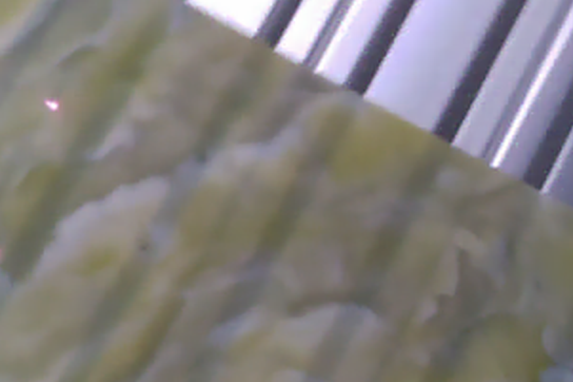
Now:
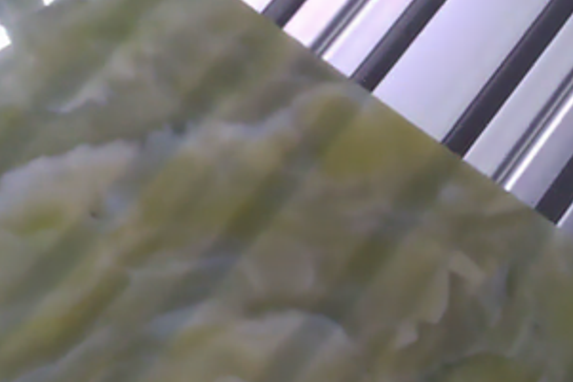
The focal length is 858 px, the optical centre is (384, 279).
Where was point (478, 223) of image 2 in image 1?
[474, 201]
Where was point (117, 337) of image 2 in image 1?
[184, 351]
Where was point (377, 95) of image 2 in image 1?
[369, 98]
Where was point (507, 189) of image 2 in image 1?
[495, 165]
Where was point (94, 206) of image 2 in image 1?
[142, 240]
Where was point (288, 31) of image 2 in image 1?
[281, 50]
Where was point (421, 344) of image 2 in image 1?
[442, 315]
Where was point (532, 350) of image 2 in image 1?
[535, 304]
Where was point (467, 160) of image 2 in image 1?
[456, 145]
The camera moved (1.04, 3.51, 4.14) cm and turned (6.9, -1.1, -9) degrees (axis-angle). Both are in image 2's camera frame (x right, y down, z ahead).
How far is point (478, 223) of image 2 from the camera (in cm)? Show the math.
In image 1: (474, 201)
Lens distortion: small
Without the rotation = (474, 201) rotated by (-6.9, 1.1, 9) degrees = (493, 320)
Parallax in y = 320 - 223 = 97 px
Pixels from centre = 320 - 279 = 41 px
Depth = (focal length * move down - pixels from centre * move ahead) / parallax = (858 * 3.51 - 41 * 4.14) / 97 = (3011.58 - 169.74) / 97 = 2841.84 / 97 = 29.3 cm
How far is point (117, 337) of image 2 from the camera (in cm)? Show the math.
In image 1: (184, 351)
Lens distortion: small
Without the rotation = (184, 351) rotated by (-6.9, 1.1, 9) degrees = (181, 424)
Parallax in y = 424 - 337 = 87 px
Pixels from centre = 424 - 279 = 145 px
Depth = (focal length * move down - pixels from centre * move ahead) / parallax = (858 * 3.51 - 145 * 4.14) / 87 = (3011.58 - 600.3) / 87 = 2411.28 / 87 = 27.7 cm
